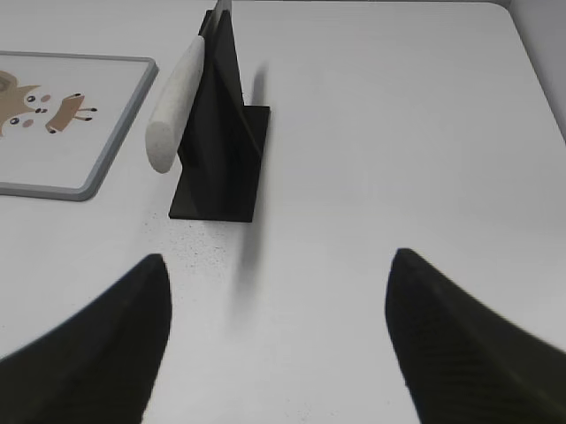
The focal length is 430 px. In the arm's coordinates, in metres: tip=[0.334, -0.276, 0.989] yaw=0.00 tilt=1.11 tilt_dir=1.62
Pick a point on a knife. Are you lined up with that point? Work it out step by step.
Knife: at (182, 92)
Where the gripper would land, going straight down: below the picture
Offset right in the picture ≈ -0.066 m
Offset up in the picture ≈ 0.178 m
Picture right, in the arm's axes = (cos(yaw), sin(yaw)) = (cos(0.00), sin(0.00)) = (1.000, 0.000)
Picture up, in the arm's axes = (-sin(yaw), cos(yaw)) = (0.000, 1.000)
Move = offset right × picture right + offset up × picture up = -0.066 × (1.000, 0.000) + 0.178 × (0.000, 1.000) = (-0.066, 0.178) m
Target = tip + move = (0.334, -0.276) + (-0.066, 0.178) = (0.268, -0.098) m
Distance to move = √((-0.066)² + 0.178²) = 0.190 m
Lined up (within 0.02 m)? 0.190 ≥ 0.02, so no
